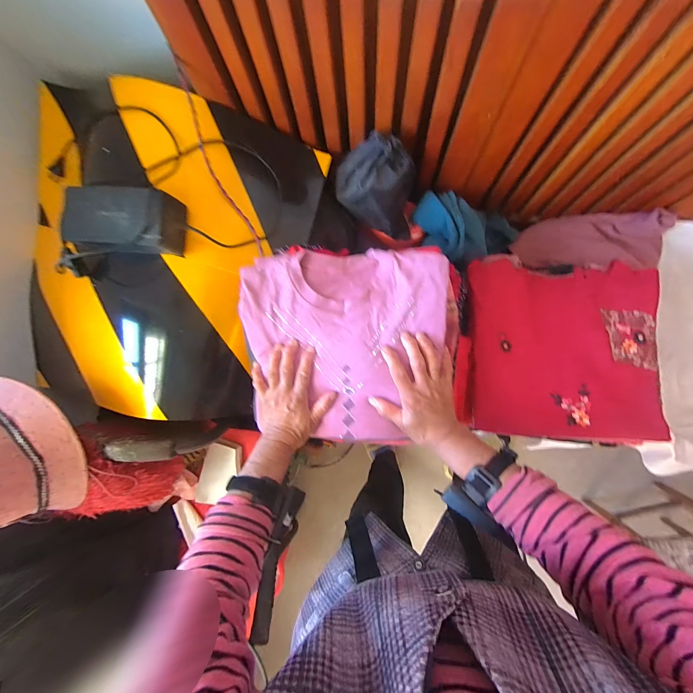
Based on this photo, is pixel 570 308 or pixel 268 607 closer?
pixel 570 308

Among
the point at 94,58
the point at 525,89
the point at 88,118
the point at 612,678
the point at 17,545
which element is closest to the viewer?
the point at 612,678

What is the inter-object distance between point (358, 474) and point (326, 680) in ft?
3.837

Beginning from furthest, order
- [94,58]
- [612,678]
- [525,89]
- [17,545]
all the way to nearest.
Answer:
[94,58] → [17,545] → [525,89] → [612,678]

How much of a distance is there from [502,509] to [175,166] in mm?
674

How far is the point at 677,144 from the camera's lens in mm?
476

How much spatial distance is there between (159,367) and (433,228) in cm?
59.8

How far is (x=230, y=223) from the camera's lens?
531mm

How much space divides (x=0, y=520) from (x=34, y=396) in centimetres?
16.4

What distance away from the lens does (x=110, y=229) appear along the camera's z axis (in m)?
0.444

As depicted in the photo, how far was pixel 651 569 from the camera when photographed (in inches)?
9.17

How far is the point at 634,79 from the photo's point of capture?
15.54 inches

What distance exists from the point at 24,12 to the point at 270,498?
0.913 metres

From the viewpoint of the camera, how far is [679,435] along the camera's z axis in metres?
0.642

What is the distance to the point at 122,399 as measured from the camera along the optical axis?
527 mm

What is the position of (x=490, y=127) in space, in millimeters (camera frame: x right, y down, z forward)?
(229, -348, 469)

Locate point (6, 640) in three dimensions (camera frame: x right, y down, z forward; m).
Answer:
(-0.480, 0.414, 0.415)

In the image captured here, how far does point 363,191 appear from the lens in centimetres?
52.5

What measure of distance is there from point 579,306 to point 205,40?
0.709 meters

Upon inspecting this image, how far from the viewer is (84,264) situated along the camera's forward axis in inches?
19.98

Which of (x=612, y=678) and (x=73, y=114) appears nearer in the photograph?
(x=612, y=678)

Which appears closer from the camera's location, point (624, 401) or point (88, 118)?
point (624, 401)

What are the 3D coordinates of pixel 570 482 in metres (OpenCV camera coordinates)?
(0.771, 0.466, 1.013)
